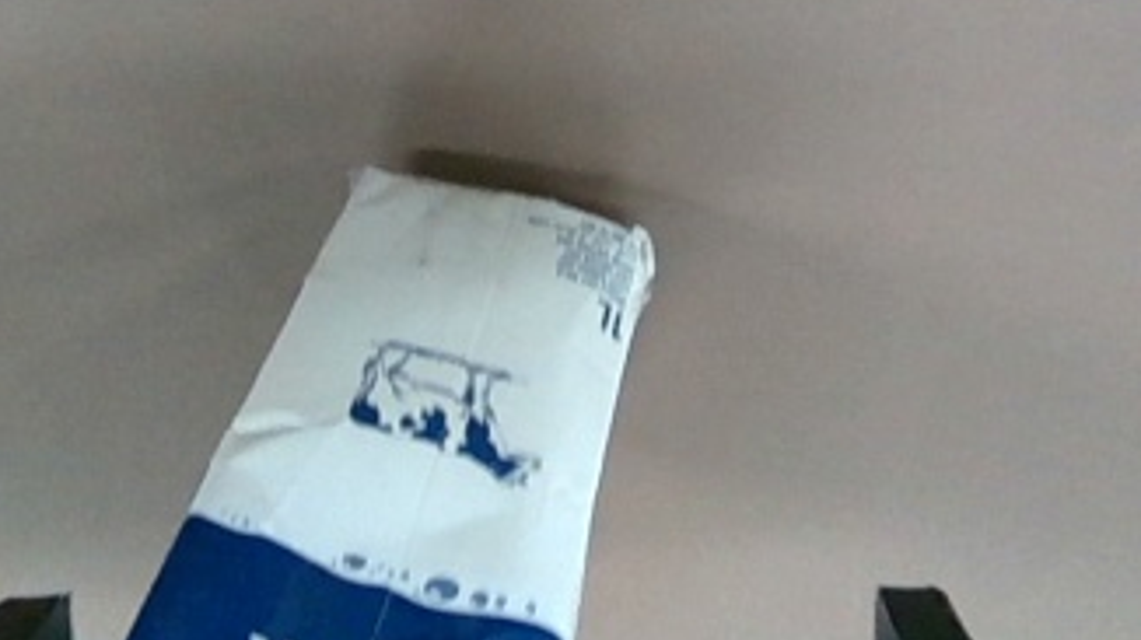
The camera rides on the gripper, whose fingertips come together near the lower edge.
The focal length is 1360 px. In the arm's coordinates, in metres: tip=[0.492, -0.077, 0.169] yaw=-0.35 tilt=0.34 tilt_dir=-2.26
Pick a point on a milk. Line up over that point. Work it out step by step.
Milk: at (435, 470)
Spot straight below the gripper: (594, 64)
Offset right in the image ≈ -0.016 m
Offset up in the image ≈ -0.021 m
Image right, in the arm's axes = (cos(yaw), sin(yaw)) = (cos(-0.35), sin(-0.35)) = (0.939, -0.343)
Image up, in the arm's axes = (-sin(yaw), cos(yaw)) = (0.343, 0.939)
Move = offset right × image right + offset up × image up = -0.016 × (0.939, -0.343) + (-0.021) × (0.343, 0.939) = (-0.022, -0.014) m
Goal = tip + move = (0.492, -0.077) + (-0.022, -0.014) = (0.470, -0.091) m
Distance to move = √((-0.022)² + (-0.014)²) = 0.026 m
Lined up already (within 0.02 m)? 0.026 ≥ 0.02, so no
